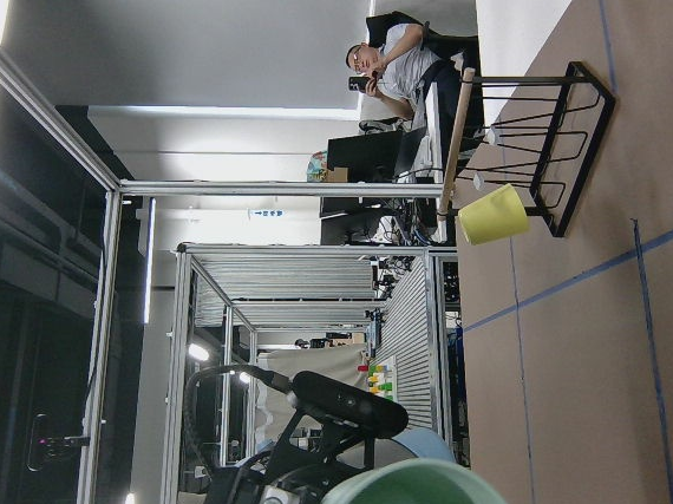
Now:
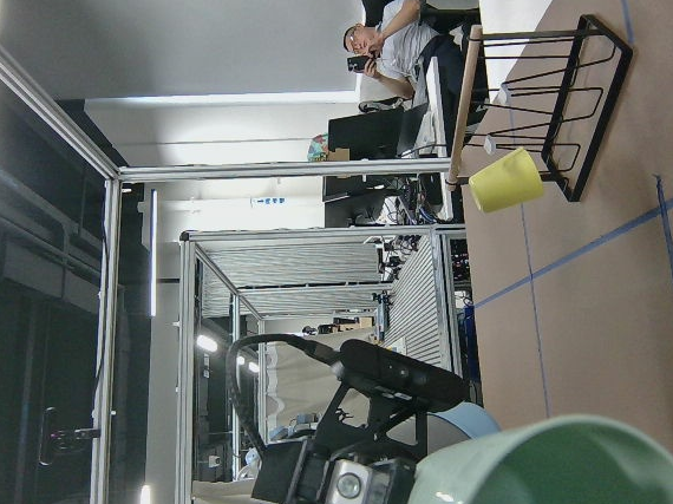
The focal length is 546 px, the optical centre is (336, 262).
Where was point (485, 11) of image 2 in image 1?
[484, 47]
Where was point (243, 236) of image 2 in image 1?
[239, 250]
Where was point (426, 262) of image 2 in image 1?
[419, 283]
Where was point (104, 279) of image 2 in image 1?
[101, 289]
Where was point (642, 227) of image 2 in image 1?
[621, 266]
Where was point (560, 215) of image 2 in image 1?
[545, 249]
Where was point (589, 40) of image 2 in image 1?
[576, 87]
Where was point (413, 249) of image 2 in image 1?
[407, 269]
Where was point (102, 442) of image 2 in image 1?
[90, 450]
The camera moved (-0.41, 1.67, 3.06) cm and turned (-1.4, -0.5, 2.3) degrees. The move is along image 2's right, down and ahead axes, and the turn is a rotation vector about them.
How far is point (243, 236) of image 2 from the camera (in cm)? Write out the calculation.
Match in image 1: (239, 250)
Lens distortion: small
Corrected for the turn = (239, 250) rotated by (1.4, 0.5, -2.3) degrees = (243, 240)
Shift in y = 240 - 236 = 4 px, too small to triangulate
Depth ≈ 226.2 cm
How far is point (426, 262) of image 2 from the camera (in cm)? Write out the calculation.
Match in image 1: (419, 283)
Lens distortion: small
Corrected for the turn = (419, 283) rotated by (1.4, 0.5, -2.3) degrees = (424, 266)
Shift in y = 266 - 262 = 4 px, too small to triangulate
Depth ≈ 215.0 cm
